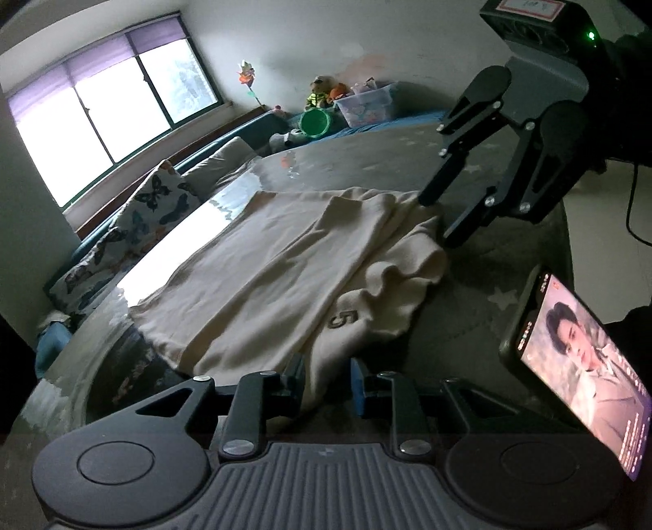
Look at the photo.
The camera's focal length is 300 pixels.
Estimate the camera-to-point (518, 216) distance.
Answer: roughly 15.1 centimetres
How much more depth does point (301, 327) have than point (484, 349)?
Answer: roughly 4.5 centimetres
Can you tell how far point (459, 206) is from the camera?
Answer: roughly 26.7 centimetres
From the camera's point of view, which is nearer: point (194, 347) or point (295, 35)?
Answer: point (194, 347)
